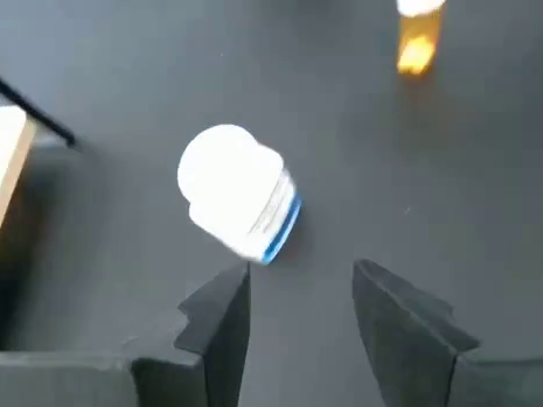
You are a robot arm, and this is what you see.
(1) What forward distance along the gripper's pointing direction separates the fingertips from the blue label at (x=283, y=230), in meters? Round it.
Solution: 0.11 meters.
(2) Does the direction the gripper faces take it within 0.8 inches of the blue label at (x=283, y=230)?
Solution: Nope.
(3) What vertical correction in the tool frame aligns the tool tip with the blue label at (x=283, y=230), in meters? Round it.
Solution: Down by 0.03 meters.
